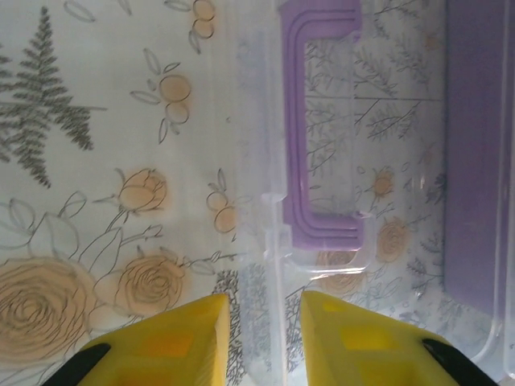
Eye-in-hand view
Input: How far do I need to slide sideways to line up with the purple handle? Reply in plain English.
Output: Close to 2.2 centimeters right.
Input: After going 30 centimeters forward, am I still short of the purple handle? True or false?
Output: false
